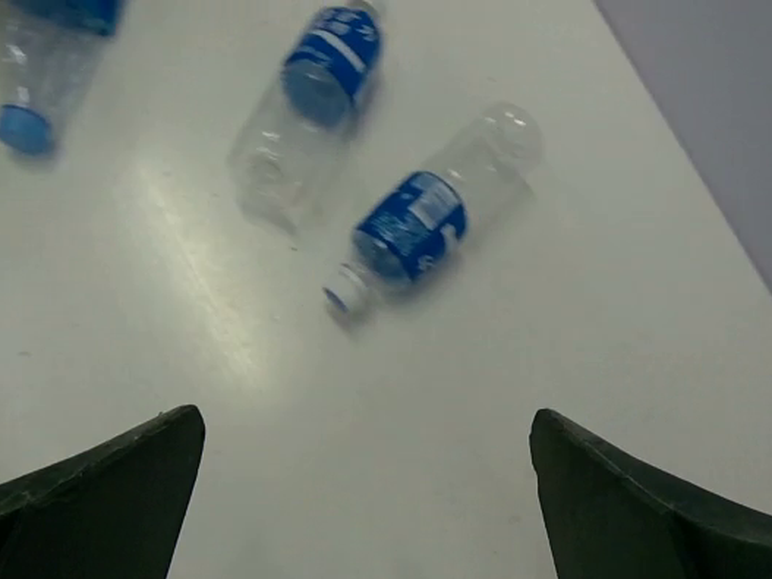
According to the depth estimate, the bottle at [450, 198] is 16.5 inches from the camera.
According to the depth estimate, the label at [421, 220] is 16.2 inches from the camera.
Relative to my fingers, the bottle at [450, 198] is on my right.
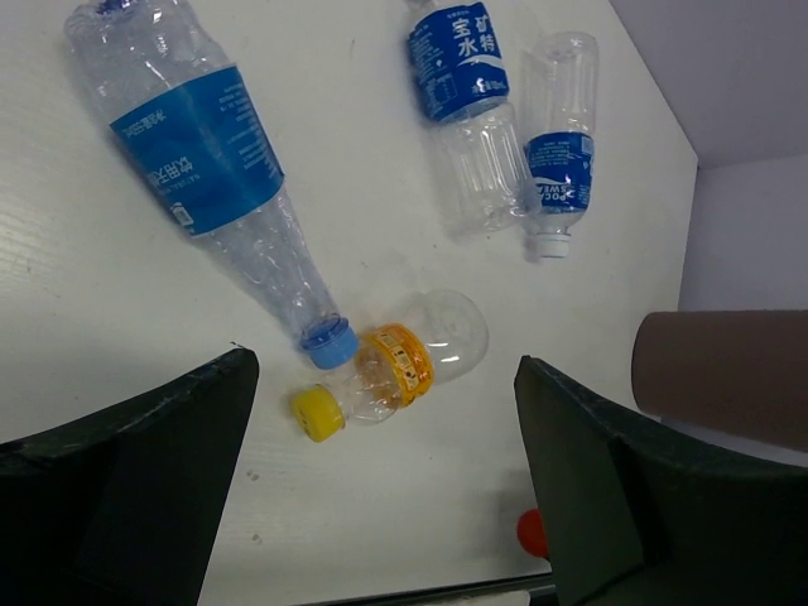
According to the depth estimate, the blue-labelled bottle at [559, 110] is 18.0 inches from the camera.
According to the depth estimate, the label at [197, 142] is 8.9 inches from the camera.
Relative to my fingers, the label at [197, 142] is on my left.
